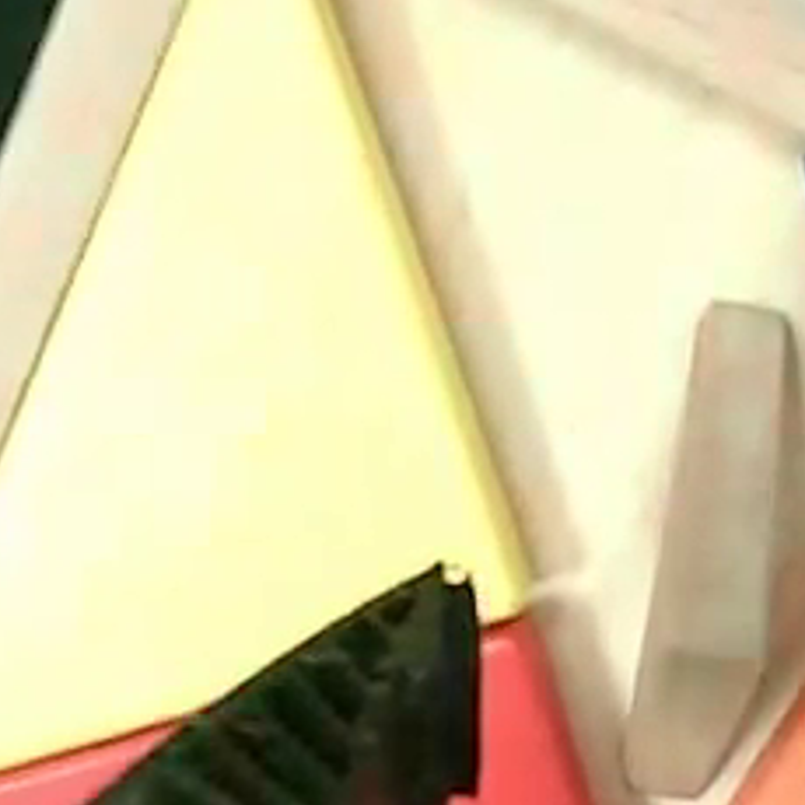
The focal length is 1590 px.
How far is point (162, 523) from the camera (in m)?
0.15
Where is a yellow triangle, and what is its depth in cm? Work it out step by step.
Pixel: (239, 449)
Endpoints: (53, 331), (509, 520)
Size in the image = sqrt((509 - 53)^2 + (520 - 331)^2) = 494 px
Real size: about 4.6 cm
Distance from the camera = focal length * real size / size in the image = 1590 * 4.6 / 494 = 14.8 cm
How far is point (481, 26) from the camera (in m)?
0.15
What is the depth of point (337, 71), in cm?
14.5
